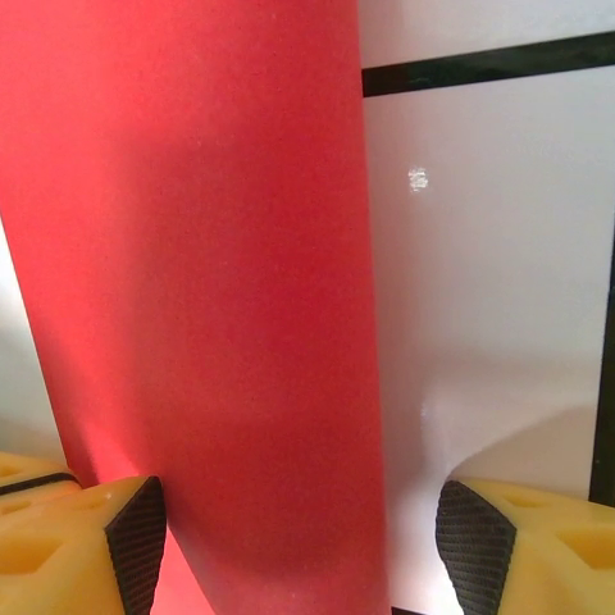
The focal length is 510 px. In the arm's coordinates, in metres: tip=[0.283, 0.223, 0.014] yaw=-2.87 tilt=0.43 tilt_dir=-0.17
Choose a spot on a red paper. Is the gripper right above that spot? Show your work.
Red paper: pixel (173, 144)
Where the gripper would land: (308, 499)
Offset right in the image ≈ -0.016 m
Offset up in the image ≈ 0.063 m
Image right, in the arm's axes = (cos(yaw), sin(yaw)) = (cos(-2.87), sin(-2.87)) = (-0.963, -0.268)
Image up, in the arm's axes = (-sin(yaw), cos(yaw)) = (0.268, -0.963)
Move = offset right × image right + offset up × image up = -0.016 × (-0.963, -0.268) + 0.063 × (0.268, -0.963) = (0.032, -0.056) m
New position = tip + move = (0.283, 0.223) + (0.032, -0.056) = (0.315, 0.167) m
Length of the move = √(0.032² + (-0.056)²) = 0.064 m
Lined up (within 0.02 m)? 0.064 ≥ 0.02, so no
